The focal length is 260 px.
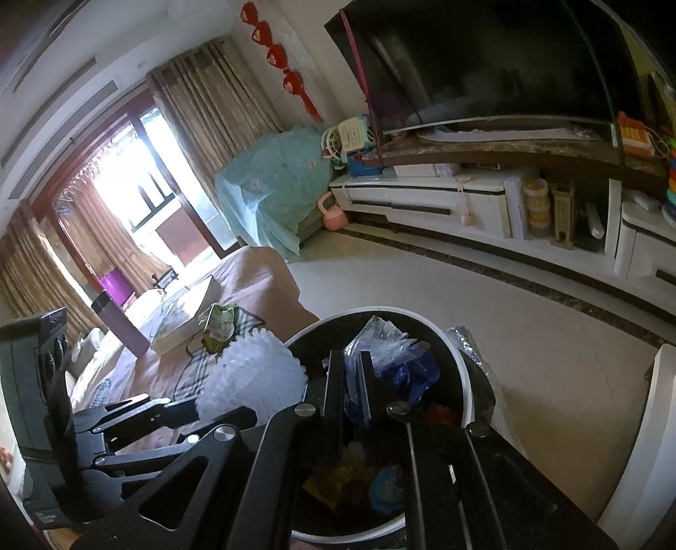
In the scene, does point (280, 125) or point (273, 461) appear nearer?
point (273, 461)

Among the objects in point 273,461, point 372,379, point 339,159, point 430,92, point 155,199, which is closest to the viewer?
point 273,461

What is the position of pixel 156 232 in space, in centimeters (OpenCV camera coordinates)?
(-273.3, -84.3, 303.7)

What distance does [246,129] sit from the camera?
2.04m

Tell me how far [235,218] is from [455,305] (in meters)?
1.89

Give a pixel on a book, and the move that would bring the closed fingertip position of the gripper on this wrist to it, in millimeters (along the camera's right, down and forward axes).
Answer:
[186,313], offset (-315, 10, 323)

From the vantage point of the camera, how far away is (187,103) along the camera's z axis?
1.61 meters

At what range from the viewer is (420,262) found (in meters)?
1.09

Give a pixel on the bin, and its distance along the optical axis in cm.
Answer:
(461, 364), 14.7 cm

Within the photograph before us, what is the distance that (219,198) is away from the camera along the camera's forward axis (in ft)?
6.66

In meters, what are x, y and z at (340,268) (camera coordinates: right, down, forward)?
(-0.015, -0.115, 1.359)

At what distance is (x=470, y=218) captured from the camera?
2.772ft

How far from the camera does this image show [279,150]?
1603 mm

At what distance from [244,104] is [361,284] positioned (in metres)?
2.18

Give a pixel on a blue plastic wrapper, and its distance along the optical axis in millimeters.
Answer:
[403, 368], 128 millimeters

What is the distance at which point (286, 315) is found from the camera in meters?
0.40

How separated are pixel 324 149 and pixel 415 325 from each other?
1575mm

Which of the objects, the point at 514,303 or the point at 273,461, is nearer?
the point at 273,461

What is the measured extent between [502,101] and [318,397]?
38.95 inches

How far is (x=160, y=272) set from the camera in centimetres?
321.1
